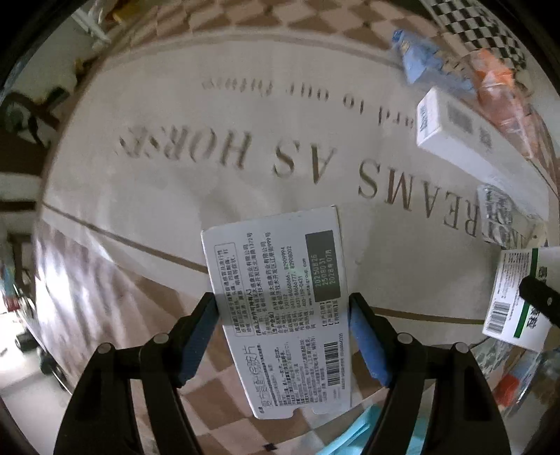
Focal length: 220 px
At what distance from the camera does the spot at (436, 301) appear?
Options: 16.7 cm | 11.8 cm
11.8 cm
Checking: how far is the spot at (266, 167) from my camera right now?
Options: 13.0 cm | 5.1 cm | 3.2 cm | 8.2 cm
13.0 cm
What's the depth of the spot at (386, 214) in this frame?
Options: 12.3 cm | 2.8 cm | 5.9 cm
12.3 cm
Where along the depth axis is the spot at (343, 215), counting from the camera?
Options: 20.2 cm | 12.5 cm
12.5 cm
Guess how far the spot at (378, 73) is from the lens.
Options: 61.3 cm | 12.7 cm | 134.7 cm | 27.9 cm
12.7 cm
